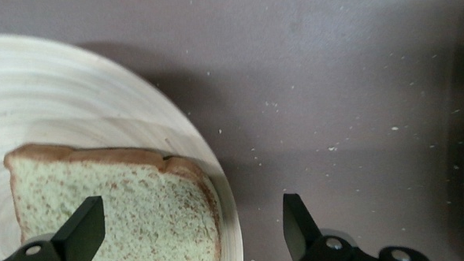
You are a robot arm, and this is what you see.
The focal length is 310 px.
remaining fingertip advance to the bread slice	2.6 cm.
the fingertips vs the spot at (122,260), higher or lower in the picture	Higher.
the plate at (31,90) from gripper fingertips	13.6 cm.
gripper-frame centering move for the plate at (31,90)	Left: 11.4 cm and up: 5.4 cm.
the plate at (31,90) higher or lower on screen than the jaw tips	Higher.
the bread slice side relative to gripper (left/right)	Left.
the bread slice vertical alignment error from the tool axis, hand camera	Down: 1.8 cm.
